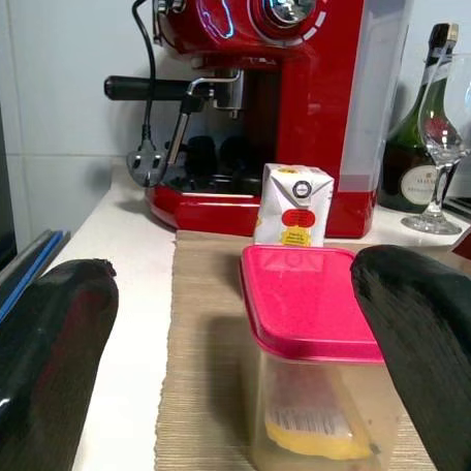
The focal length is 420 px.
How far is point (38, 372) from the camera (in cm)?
6.0
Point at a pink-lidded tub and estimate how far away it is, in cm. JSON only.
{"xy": [315, 358], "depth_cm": 14.6}
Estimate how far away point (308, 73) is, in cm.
40.5
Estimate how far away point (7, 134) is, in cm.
61.3
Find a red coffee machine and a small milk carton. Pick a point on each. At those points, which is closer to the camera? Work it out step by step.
Red coffee machine: at (282, 90), depth ≈ 41.9 cm
Small milk carton: at (292, 206), depth ≈ 27.8 cm
Compare the depths: 27.8 < 41.9
Closer to the camera: small milk carton
